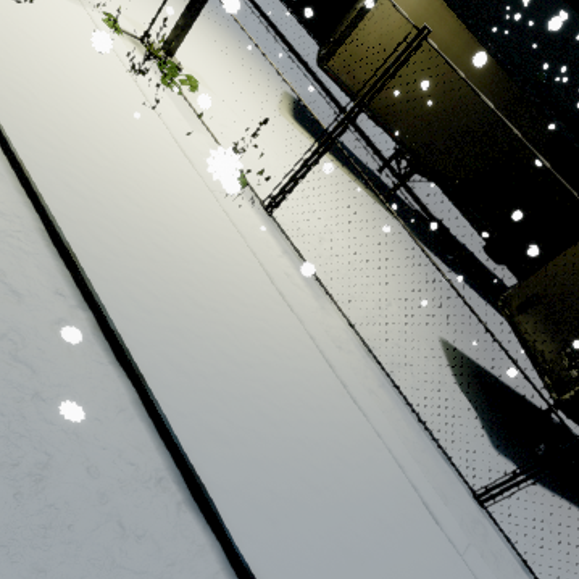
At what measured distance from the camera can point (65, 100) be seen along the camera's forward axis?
18.5 ft

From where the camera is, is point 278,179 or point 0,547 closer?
point 0,547

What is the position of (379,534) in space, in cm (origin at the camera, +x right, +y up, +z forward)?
(78, -214, 432)

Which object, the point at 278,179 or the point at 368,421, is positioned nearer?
the point at 368,421

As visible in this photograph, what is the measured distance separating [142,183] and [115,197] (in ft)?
2.01

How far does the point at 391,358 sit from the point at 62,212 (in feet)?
15.8

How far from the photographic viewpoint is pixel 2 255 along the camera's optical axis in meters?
3.78

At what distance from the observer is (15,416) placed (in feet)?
9.83

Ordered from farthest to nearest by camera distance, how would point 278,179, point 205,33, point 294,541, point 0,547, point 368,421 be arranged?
point 205,33 > point 278,179 > point 368,421 > point 294,541 > point 0,547

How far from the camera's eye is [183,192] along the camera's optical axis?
609 cm

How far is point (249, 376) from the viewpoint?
4.58 meters

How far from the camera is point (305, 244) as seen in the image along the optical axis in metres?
8.09

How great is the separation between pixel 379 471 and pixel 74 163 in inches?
164

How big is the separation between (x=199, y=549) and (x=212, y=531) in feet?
0.59

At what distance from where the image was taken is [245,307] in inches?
209

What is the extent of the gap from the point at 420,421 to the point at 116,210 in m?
4.48

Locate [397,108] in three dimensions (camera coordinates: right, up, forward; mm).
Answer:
(2527, 4197, 12694)

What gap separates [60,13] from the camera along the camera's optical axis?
711 centimetres

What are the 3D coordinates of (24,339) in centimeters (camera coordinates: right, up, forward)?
(-178, -34, 341)

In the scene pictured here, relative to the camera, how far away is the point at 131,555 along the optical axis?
9.42 feet

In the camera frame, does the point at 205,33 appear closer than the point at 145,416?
No

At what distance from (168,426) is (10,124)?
3.07 m

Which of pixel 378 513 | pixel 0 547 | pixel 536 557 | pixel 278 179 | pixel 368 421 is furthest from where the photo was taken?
pixel 278 179
